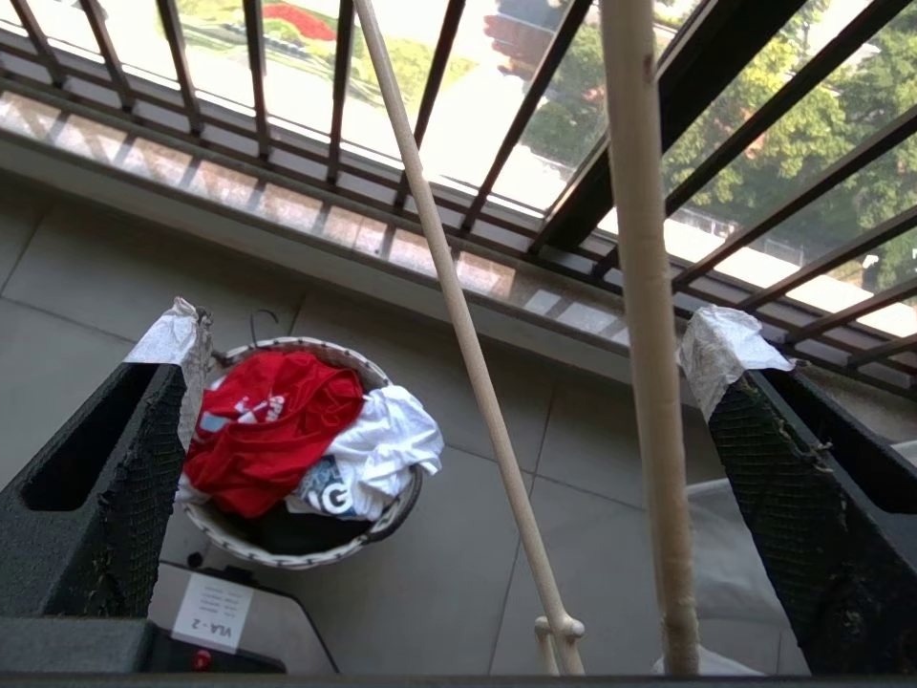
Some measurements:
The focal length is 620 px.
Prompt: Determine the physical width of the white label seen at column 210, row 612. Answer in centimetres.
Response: 10.0 centimetres.

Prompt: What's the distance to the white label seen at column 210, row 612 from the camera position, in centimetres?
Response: 94.3 centimetres.

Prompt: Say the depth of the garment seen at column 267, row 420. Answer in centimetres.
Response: 87.8 centimetres.

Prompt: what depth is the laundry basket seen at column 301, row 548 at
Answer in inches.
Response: 36.7 inches.

